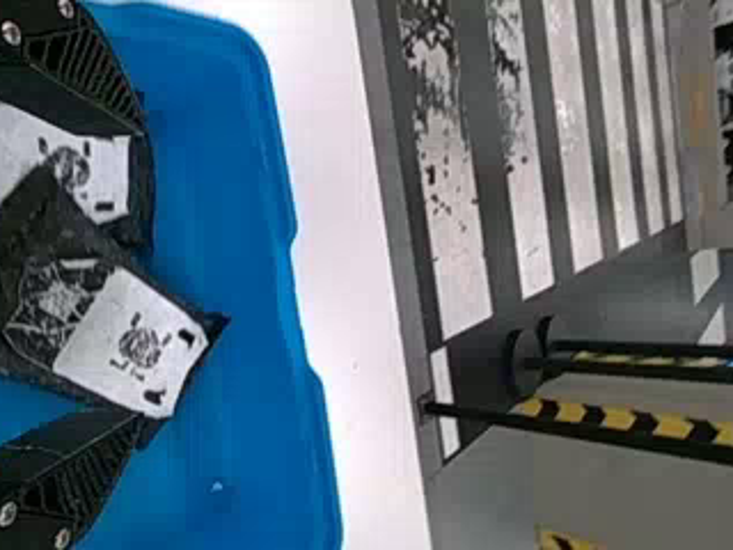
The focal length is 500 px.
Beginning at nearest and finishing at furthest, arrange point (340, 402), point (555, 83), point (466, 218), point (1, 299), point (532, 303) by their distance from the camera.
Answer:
point (1, 299), point (340, 402), point (466, 218), point (532, 303), point (555, 83)

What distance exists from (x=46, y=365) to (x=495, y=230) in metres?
2.24

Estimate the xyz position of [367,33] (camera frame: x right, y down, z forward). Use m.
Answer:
(0.000, -0.817, 1.669)

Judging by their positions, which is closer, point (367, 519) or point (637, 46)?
point (367, 519)

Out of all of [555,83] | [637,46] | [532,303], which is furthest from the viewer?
[637,46]

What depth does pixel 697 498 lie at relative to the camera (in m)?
2.00

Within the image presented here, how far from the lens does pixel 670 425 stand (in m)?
2.04

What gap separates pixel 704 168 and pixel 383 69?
5.79 metres

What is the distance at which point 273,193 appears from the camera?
280mm

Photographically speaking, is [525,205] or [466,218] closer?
[466,218]

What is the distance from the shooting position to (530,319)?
254.9 centimetres

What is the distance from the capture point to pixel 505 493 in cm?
224.0

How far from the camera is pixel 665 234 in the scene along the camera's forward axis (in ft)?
16.24

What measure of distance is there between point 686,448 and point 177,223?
1.45 metres

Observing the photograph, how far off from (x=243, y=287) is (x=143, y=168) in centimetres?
8.8

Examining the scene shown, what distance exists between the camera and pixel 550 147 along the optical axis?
9.371 feet

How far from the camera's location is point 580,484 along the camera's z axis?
2284 mm

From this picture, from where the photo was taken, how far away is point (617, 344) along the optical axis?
240.9cm

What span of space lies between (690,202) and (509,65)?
445.5cm

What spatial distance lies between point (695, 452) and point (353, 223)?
1.29 metres

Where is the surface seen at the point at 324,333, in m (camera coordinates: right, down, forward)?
(-0.036, 0.048, 0.406)

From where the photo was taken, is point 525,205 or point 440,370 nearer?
point 440,370

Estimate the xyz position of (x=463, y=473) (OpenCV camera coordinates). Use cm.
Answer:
(38.0, 78.7, 200.3)
